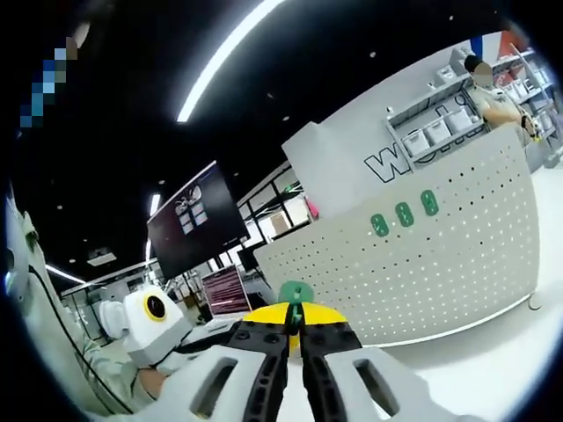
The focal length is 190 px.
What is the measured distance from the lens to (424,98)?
4.657ft

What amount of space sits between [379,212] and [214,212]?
0.603 meters

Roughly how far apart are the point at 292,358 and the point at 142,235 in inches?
185.75

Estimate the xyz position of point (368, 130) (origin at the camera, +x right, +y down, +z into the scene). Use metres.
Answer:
(1.130, -1.283, 2.419)

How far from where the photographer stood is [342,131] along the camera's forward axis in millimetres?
2651

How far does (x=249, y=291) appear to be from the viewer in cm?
270.7

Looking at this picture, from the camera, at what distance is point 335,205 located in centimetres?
280.4

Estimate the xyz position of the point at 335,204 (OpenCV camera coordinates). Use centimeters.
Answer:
(65.7, -18.0, 280.0)

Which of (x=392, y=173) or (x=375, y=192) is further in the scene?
(x=375, y=192)

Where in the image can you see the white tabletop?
(493, 369)

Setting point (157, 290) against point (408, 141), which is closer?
point (157, 290)

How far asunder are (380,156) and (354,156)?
401 millimetres

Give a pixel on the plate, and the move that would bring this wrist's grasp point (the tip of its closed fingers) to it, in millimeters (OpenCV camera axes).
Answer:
(440, 272), offset (263, 50, 127)

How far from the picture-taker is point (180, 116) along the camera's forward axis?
1.349m

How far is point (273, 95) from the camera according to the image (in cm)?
219.1

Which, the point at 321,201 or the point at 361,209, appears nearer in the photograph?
the point at 361,209

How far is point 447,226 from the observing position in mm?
237

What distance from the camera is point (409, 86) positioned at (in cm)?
182.7

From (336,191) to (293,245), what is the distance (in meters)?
2.451
